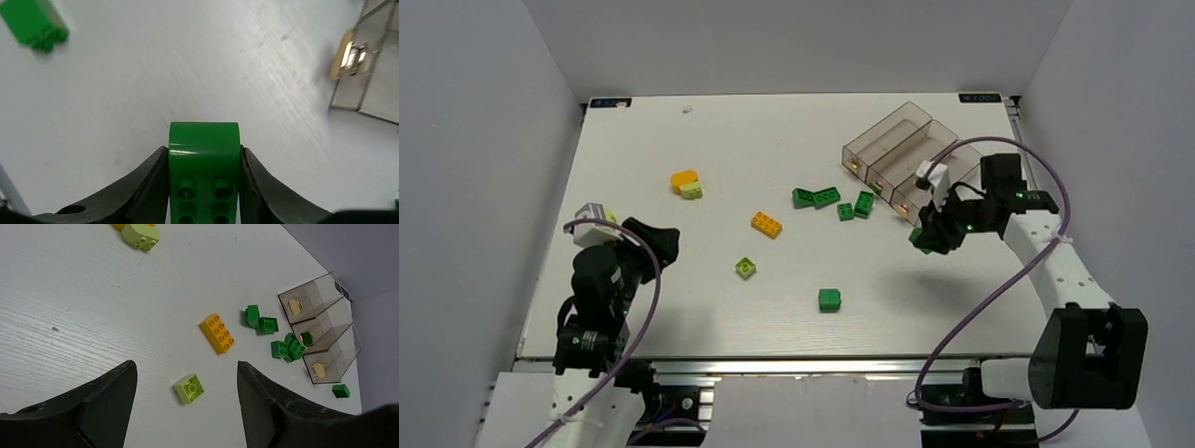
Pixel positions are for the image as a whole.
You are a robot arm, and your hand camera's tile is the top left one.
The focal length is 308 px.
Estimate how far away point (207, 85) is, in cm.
27.0
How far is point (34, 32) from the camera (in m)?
0.248
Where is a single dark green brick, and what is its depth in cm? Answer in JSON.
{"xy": [31, 18], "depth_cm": 24.7}
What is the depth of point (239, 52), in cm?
26.7
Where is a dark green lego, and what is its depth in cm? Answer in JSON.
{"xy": [203, 172], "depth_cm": 13.1}
